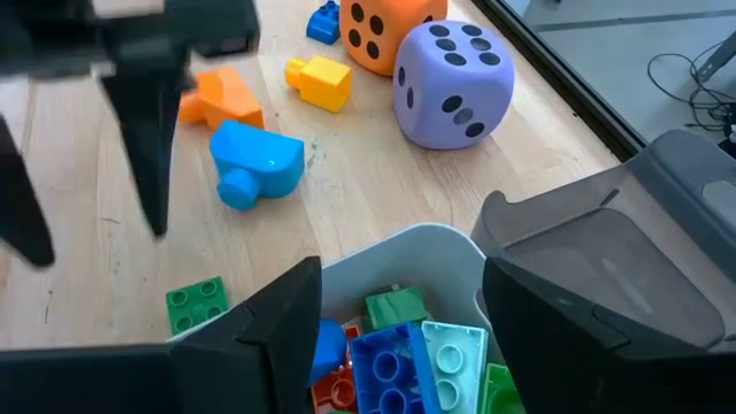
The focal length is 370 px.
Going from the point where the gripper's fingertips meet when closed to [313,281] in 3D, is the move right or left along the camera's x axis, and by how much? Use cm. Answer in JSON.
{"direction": "left", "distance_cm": 2.4}

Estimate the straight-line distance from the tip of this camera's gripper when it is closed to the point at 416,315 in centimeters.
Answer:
10.7

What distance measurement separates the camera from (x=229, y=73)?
0.306 metres

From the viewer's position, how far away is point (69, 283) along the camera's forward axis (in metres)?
0.224

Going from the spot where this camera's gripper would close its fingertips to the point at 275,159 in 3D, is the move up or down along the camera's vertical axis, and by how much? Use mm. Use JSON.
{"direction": "up", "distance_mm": 54}

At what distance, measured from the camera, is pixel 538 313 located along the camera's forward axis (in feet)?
0.253

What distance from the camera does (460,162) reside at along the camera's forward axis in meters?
0.321

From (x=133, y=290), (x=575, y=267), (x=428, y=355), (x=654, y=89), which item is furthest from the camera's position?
(x=654, y=89)

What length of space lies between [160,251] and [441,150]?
231 mm

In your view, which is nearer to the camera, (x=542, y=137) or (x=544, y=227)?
(x=544, y=227)

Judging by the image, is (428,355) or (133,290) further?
(133,290)

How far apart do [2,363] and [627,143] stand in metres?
0.424

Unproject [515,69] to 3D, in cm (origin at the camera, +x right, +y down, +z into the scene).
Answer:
(16.3, -15.6, 41.3)

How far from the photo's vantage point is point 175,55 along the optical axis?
142 mm

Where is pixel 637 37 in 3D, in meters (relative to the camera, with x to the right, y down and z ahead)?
(1.666, -1.070, 2.286)

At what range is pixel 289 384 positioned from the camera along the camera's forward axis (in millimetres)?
75

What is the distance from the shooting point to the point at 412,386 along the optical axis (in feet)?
0.523

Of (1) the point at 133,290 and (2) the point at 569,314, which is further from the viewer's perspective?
(1) the point at 133,290

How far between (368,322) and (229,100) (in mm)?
201

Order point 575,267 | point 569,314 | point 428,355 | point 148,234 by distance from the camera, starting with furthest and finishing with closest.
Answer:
point 575,267, point 148,234, point 428,355, point 569,314

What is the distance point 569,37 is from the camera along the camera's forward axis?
2.190 m

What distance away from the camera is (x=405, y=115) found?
0.315 meters

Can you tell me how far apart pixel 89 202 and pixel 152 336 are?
11.4 cm

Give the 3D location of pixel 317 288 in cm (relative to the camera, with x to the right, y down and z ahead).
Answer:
(-1.3, 2.0, 9.6)

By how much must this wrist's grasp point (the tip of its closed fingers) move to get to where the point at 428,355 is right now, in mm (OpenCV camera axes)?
(16, 47, 56)

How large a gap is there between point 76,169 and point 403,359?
27.2 cm

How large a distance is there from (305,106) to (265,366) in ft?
0.998
